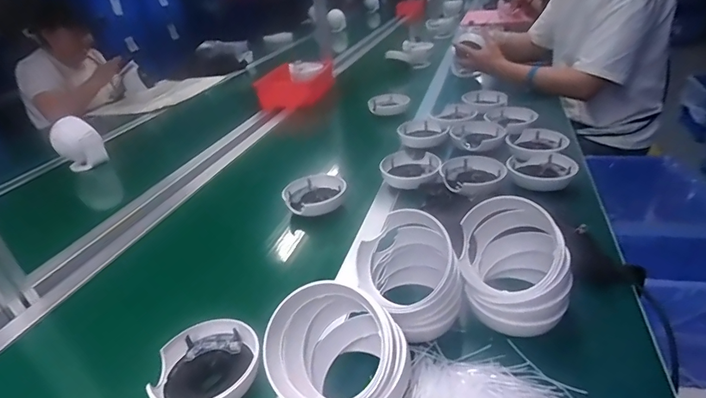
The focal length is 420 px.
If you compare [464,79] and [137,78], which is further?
[137,78]

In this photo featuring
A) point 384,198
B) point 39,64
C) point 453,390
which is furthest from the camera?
point 39,64

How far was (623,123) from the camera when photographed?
1199 mm

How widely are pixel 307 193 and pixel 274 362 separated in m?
0.436

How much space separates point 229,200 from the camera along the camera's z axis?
126.8cm

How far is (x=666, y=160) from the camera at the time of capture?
3.568 ft

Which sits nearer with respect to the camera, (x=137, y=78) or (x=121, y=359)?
(x=121, y=359)

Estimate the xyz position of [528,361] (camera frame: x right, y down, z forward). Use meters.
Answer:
(0.192, 0.178, 0.457)

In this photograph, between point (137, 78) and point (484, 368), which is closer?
point (484, 368)

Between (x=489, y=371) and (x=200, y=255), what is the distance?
0.948m

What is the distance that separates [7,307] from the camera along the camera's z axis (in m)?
0.608

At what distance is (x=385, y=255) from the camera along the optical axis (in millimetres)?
553

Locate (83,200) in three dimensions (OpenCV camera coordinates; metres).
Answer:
(-0.725, 0.005, 1.130)

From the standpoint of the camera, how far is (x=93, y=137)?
3.539 ft

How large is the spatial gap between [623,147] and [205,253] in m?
1.240

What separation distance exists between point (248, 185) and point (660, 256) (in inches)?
42.26

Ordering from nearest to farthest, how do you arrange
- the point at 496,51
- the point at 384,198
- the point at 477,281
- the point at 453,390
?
the point at 453,390
the point at 477,281
the point at 384,198
the point at 496,51

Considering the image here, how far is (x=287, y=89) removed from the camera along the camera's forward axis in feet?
4.384

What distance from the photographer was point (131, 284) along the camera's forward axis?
1086mm

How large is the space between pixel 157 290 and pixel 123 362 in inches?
7.34

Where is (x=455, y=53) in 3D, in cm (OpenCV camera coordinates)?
(33.4, -47.3, 135.7)

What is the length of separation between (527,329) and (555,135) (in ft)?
1.759

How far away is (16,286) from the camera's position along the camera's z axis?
24.23 inches
